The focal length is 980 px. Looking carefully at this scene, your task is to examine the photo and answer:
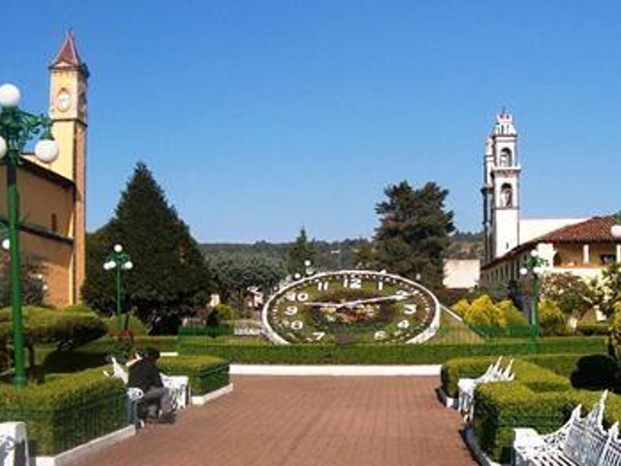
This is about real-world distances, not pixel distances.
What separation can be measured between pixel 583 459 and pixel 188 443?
6.26 m

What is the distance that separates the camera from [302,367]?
1224 inches

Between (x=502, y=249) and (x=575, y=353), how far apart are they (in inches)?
1923

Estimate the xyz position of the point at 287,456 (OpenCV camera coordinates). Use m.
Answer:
(-0.28, 2.70, 11.80)

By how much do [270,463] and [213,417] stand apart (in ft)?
18.9

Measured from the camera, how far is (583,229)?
60212mm

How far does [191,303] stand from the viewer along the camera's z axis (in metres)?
49.5

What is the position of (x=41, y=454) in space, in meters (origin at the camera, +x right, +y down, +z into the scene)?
(-2.91, 2.38, 10.57)

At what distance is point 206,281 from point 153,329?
3637 mm

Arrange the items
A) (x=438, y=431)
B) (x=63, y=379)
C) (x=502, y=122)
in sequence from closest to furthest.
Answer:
(x=63, y=379) → (x=438, y=431) → (x=502, y=122)

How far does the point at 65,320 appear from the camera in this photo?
2046 centimetres

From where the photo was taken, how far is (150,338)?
38808 mm

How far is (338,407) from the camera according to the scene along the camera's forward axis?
19.2 meters

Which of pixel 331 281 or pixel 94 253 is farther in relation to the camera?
pixel 94 253

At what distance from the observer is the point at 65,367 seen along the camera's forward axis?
97.8ft

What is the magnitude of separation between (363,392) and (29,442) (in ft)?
45.1

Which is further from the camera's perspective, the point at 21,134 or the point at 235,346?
the point at 235,346

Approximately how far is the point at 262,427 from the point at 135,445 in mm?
2839

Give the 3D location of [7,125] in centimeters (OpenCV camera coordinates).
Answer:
(-389, -138, 1261)

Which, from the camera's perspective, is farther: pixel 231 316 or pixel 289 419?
pixel 231 316

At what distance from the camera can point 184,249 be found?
48.9 m

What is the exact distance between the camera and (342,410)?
1850cm

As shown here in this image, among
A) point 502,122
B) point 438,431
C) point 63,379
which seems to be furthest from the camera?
point 502,122
